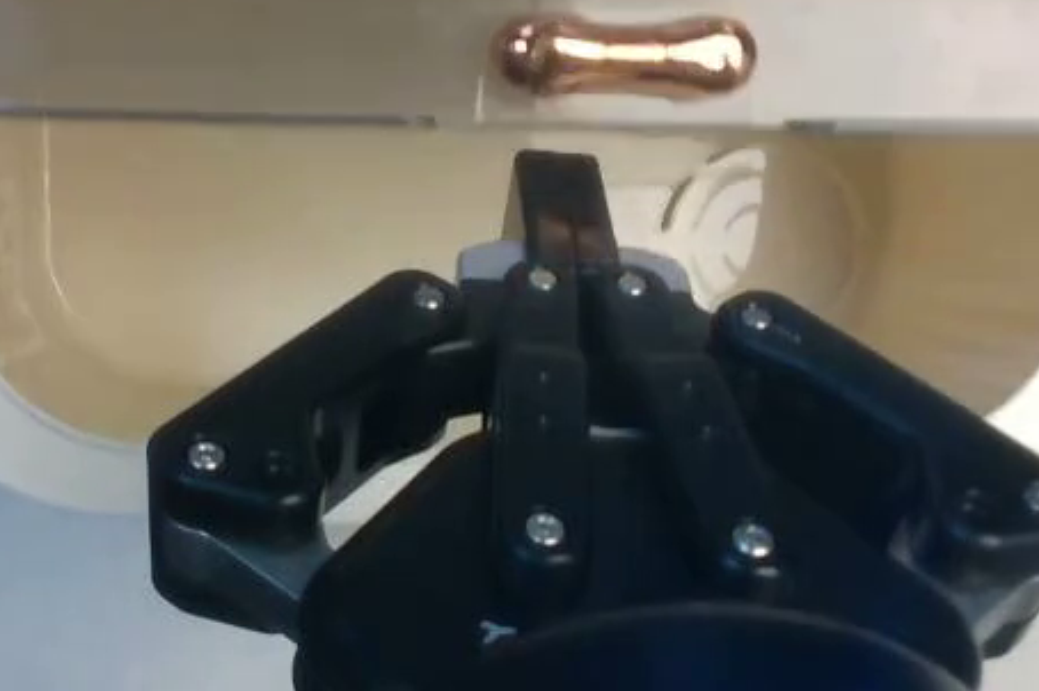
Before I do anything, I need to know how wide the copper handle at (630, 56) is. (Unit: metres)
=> 0.011 metres
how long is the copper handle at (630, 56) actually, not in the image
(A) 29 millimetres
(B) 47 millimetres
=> B
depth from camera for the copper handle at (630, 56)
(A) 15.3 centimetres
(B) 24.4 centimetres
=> B
